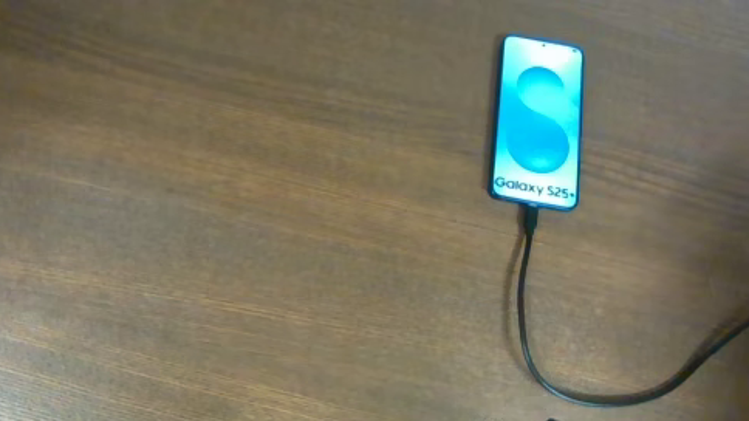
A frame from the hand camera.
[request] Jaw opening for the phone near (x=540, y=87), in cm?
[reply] 7.6 centimeters
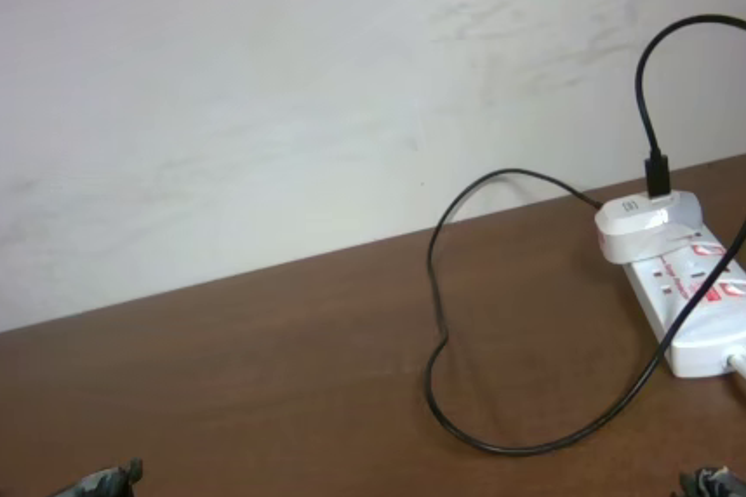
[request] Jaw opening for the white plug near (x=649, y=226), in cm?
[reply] 4.5 centimeters
